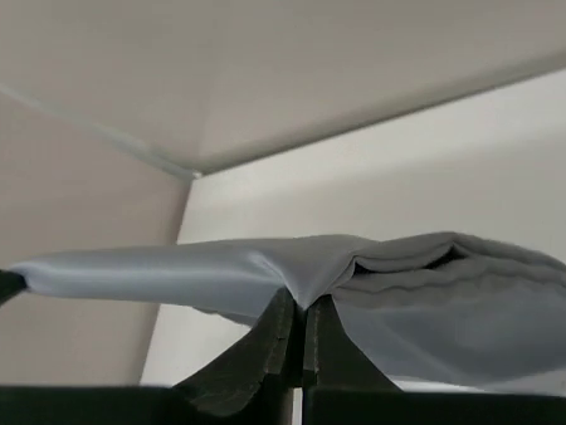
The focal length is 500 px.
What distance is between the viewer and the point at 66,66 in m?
0.752

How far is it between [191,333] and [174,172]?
369mm

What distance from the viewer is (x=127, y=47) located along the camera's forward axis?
26.85 inches

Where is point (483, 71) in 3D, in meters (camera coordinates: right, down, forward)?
(0.248, -0.175, 0.598)

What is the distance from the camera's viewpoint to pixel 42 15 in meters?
0.647

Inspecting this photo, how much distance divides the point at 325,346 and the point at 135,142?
0.946 meters

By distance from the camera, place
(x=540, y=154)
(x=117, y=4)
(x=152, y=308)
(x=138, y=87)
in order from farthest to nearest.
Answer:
(x=152, y=308) > (x=138, y=87) > (x=117, y=4) > (x=540, y=154)

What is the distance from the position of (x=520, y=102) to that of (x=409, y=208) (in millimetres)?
182

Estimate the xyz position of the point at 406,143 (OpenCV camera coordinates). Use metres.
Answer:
(0.170, -0.094, 0.671)

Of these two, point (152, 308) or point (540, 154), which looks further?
point (152, 308)

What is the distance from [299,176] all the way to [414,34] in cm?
31.5

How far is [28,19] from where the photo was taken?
658 millimetres

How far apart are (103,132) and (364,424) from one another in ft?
3.306

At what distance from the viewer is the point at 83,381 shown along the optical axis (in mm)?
893

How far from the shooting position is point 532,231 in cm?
49.7

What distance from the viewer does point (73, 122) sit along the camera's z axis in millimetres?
942

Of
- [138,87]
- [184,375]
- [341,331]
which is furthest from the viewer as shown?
[184,375]

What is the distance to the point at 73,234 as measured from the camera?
3.019 feet

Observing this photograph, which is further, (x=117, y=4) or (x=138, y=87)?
(x=138, y=87)

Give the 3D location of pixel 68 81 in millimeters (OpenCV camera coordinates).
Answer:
(-327, -201, 793)

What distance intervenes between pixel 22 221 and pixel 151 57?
38.5 centimetres

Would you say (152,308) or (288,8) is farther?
(152,308)

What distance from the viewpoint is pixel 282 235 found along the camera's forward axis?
2.592 ft
